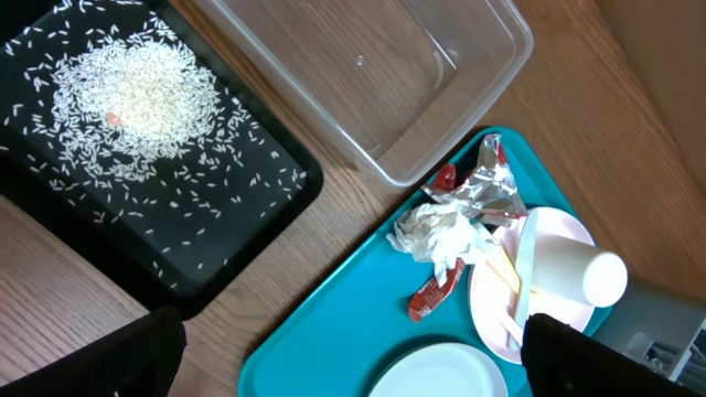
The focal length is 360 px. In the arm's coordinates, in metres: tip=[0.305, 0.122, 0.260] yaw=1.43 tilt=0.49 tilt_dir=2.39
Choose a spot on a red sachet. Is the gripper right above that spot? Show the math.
Red sachet: at (425, 308)
Where the gripper would land: (272, 218)
Offset right in the picture ≈ 0.156 m
Offset up in the picture ≈ -0.097 m
Picture right, in the arm's axes = (cos(yaw), sin(yaw)) = (cos(1.43), sin(1.43)) = (0.140, 0.990)
Picture up, in the arm's axes = (-sin(yaw), cos(yaw)) = (-0.990, 0.140)
Move = offset right * picture right + offset up * picture up = 0.156 * (0.140, 0.990) + (-0.097) * (-0.990, 0.140) = (0.118, 0.141) m
New position = tip + move = (0.305, 0.122) + (0.118, 0.141) = (0.423, 0.263) m
Length of the move = sqrt(0.118^2 + 0.141^2) = 0.184 m
Lined up (within 0.02 m)? 0.184 >= 0.02, so no
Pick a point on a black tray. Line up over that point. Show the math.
Black tray: at (162, 277)
Where the gripper would land: (272, 218)
Offset right in the picture ≈ -0.099 m
Offset up in the picture ≈ -0.051 m
Picture right, in the arm's axes = (cos(yaw), sin(yaw)) = (cos(1.43), sin(1.43)) = (0.140, 0.990)
Picture up, in the arm's axes = (-sin(yaw), cos(yaw)) = (-0.990, 0.140)
Move = offset right * picture right + offset up * picture up = -0.099 * (0.140, 0.990) + (-0.051) * (-0.990, 0.140) = (0.037, -0.105) m
New position = tip + move = (0.305, 0.122) + (0.037, -0.105) = (0.342, 0.017) m
Length of the move = sqrt(0.037^2 + (-0.105)^2) = 0.111 m
Lined up to begin with (within 0.02 m)? 0.111 >= 0.02, so no
